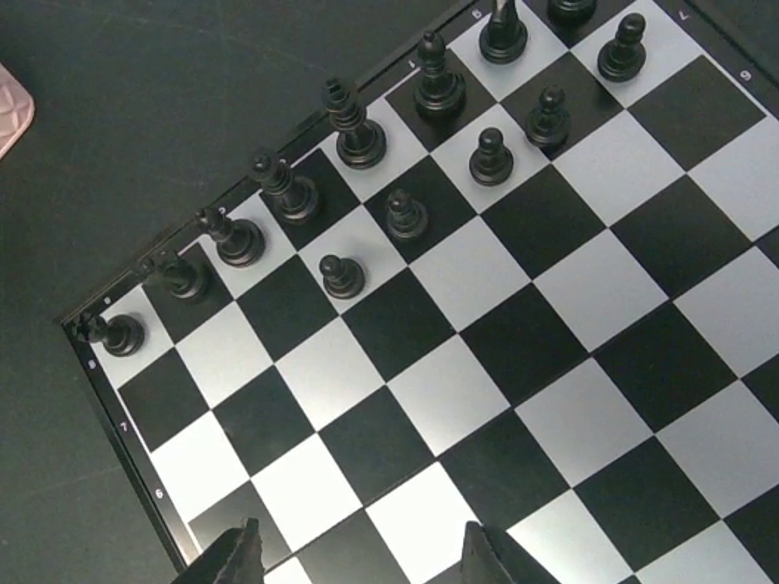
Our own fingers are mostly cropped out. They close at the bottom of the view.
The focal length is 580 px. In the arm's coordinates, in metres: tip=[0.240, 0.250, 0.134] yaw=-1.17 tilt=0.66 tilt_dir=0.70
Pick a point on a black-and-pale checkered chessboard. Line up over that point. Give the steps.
Black-and-pale checkered chessboard: pixel (582, 369)
Going straight down, the gripper lands at: (429, 504)
Error right in the image ≈ 0.052 m
Error up in the image ≈ 0.045 m
Image right, in the arm's axes = (cos(yaw), sin(yaw)) = (cos(-1.17), sin(-1.17)) = (0.390, -0.921)
Image up, in the arm's axes = (-sin(yaw), cos(yaw)) = (0.921, 0.390)
Move = error right × image right + error up × image up = 0.052 × (0.390, -0.921) + 0.045 × (0.921, 0.390) = (0.062, -0.030) m
New position = tip + move = (0.240, 0.250) + (0.062, -0.030) = (0.302, 0.220) m
Length of the move = √(0.062² + (-0.030)²) = 0.069 m
Lined up before the move (within 0.02 m)? 0.069 ≥ 0.02, so no
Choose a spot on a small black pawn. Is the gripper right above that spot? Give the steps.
Small black pawn: pixel (621, 59)
Going straight down, the gripper lands at: (429, 504)
Error right in the image ≈ 0.071 m
Error up in the image ≈ 0.151 m
Image right, in the arm's axes = (cos(yaw), sin(yaw)) = (cos(-1.17), sin(-1.17)) = (0.390, -0.921)
Image up, in the arm's axes = (-sin(yaw), cos(yaw)) = (0.921, 0.390)
Move = error right × image right + error up × image up = 0.071 × (0.390, -0.921) + 0.151 × (0.921, 0.390) = (0.167, -0.007) m
New position = tip + move = (0.240, 0.250) + (0.167, -0.007) = (0.407, 0.243) m
Length of the move = √(0.167² + (-0.007)²) = 0.167 m
Lined up (within 0.02 m)? 0.167 ≥ 0.02, so no
